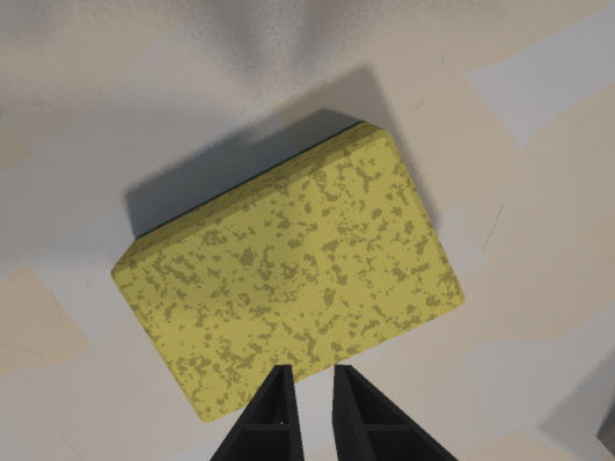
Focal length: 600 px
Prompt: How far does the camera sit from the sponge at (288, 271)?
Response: about 182 mm

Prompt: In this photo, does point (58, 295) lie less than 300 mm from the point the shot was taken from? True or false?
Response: true

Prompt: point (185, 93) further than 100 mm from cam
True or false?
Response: true

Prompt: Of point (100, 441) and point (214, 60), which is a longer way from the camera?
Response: point (100, 441)

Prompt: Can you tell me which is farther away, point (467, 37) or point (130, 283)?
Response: point (467, 37)

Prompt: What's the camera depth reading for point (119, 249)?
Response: about 216 mm

